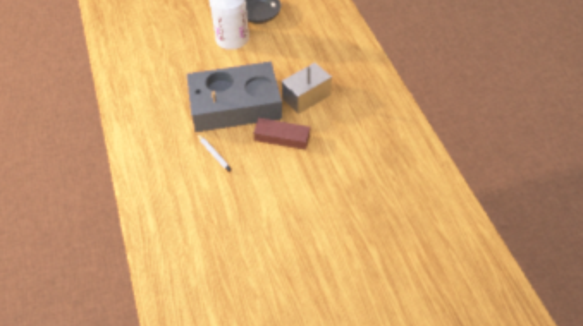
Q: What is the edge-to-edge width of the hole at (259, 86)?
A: 48 mm
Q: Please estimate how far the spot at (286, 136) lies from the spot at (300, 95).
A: 74 mm
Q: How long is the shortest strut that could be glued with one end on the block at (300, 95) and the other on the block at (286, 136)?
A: 39 mm
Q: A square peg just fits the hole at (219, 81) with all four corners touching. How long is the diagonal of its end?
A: 47 mm
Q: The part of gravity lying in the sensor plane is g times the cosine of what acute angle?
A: 52°
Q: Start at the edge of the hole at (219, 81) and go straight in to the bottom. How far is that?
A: 21 mm
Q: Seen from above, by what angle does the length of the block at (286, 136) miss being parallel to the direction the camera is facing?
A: 74°
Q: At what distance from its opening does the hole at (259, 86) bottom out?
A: 8 mm
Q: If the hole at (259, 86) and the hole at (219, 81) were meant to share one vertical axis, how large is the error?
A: 67 mm
